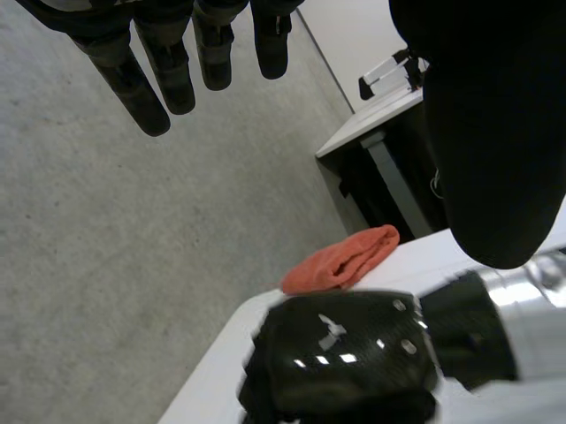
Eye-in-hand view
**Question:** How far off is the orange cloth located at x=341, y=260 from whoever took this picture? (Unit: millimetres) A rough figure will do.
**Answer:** about 678 mm

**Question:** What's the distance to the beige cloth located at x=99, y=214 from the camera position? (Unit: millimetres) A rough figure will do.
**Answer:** not visible

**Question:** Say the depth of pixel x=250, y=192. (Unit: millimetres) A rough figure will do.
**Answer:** about 1182 mm

